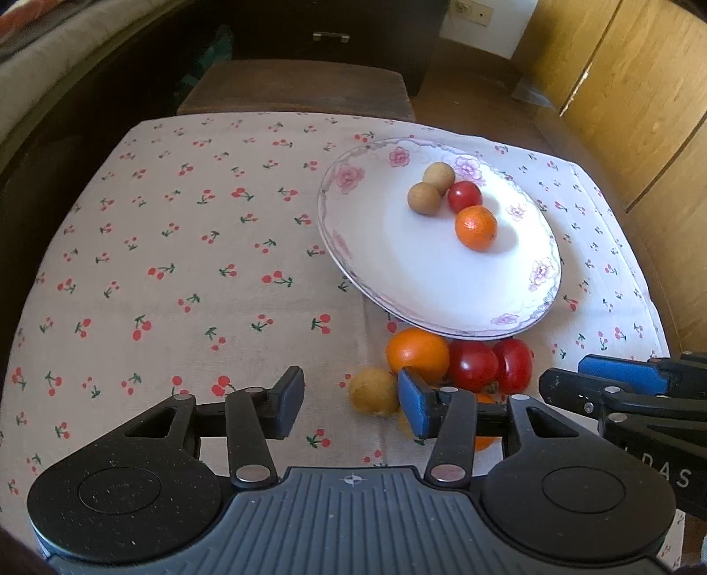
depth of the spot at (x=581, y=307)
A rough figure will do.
235 mm
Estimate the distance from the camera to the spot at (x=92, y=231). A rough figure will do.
199 mm
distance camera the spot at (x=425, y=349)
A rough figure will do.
168 mm
